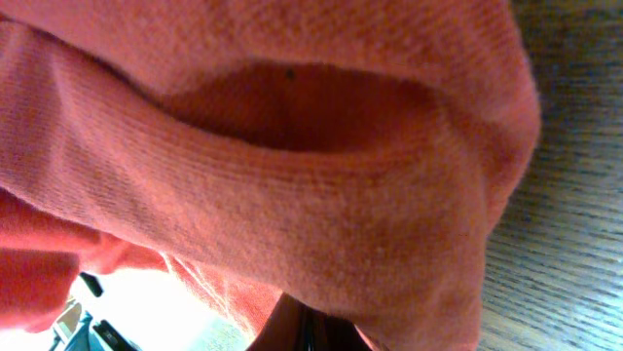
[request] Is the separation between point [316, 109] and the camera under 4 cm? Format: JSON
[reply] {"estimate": false}
